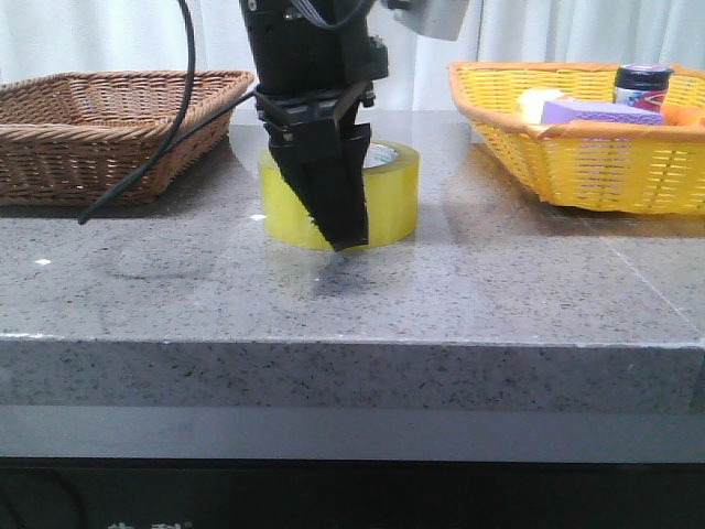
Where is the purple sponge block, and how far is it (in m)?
(628, 112), 0.533 m
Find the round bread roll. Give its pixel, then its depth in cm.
(529, 103), 58.5 cm
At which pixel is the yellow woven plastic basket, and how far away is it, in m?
(626, 169), 0.341 m
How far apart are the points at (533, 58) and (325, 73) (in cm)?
64.8
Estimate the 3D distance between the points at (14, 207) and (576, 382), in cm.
40.6
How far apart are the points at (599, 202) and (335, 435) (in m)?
0.230
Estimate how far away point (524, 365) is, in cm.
25.2
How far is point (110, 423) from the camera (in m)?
0.293
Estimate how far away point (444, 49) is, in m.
0.789
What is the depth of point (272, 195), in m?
0.343
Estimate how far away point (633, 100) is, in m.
0.528
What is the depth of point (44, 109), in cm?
60.4
